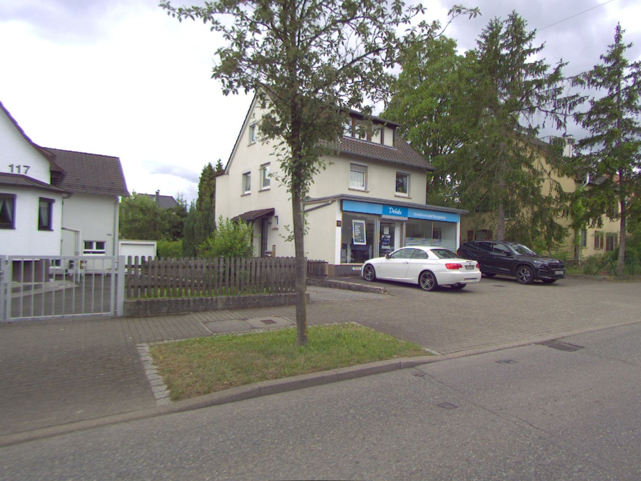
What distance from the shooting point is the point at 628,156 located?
19588 mm

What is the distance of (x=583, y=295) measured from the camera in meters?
12.4

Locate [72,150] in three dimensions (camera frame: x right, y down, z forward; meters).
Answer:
(-21.28, -7.42, 33.82)

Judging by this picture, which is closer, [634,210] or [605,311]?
[605,311]

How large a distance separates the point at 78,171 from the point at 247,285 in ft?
93.2

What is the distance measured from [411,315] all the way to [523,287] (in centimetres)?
721

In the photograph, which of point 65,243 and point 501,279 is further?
point 65,243

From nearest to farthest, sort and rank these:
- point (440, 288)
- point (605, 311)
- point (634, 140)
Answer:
point (605, 311)
point (440, 288)
point (634, 140)

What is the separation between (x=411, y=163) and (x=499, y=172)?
4.55 m

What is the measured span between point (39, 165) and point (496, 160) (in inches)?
858

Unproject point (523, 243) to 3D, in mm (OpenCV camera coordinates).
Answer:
(13331, 201, 25902)

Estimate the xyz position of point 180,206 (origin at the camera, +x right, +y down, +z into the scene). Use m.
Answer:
(-15.83, -3.74, 44.73)

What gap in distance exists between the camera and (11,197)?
13.9 m

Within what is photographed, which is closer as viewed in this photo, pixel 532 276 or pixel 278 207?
pixel 532 276

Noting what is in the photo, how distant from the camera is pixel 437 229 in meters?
21.5

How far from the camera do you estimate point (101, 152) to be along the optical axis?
35216mm

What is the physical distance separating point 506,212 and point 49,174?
20.9m

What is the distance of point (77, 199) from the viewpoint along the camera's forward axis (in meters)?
30.3

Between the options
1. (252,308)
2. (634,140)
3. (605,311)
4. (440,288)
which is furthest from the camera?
(634,140)

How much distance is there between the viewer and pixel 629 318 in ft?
29.4

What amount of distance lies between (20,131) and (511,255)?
63.0 feet

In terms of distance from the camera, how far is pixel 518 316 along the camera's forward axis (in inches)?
349

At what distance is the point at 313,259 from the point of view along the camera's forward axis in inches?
580
